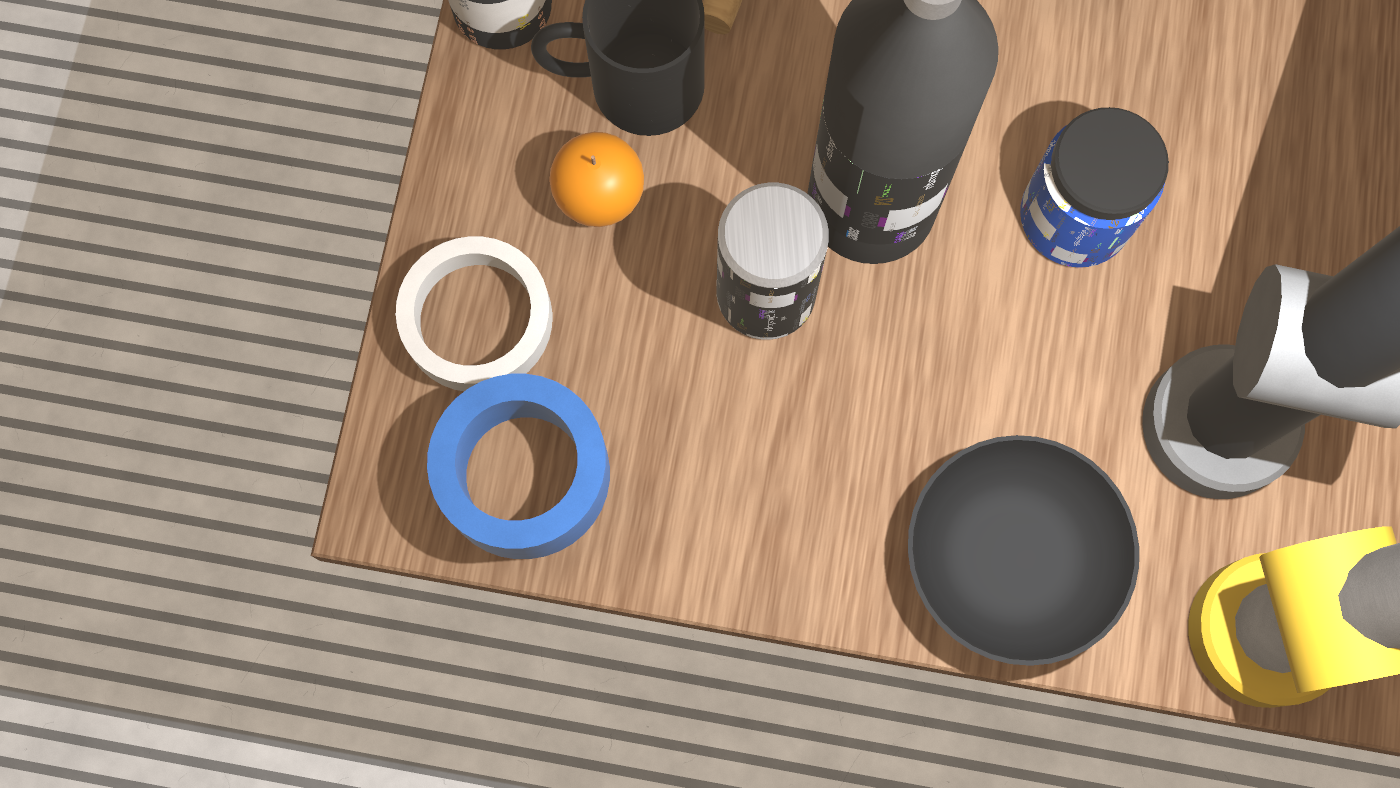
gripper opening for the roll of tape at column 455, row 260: 9.9 centimeters
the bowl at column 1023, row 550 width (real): 14.2 centimeters
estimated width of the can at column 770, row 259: 6.3 centimeters
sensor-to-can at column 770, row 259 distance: 94.4 centimeters
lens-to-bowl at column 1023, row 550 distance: 102.2 centimeters
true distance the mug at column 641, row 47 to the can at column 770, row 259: 24.1 centimeters
